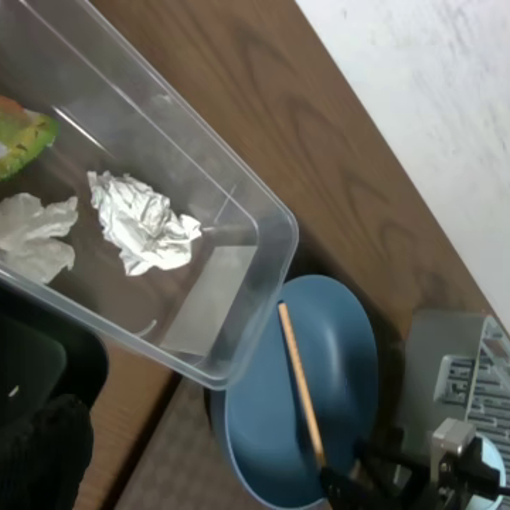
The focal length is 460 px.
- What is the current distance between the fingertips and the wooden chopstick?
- I estimate 364mm.
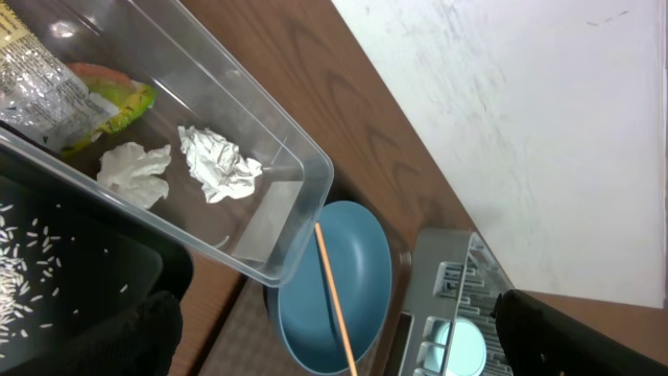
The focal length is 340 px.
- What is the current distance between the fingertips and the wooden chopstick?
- I estimate 380mm.
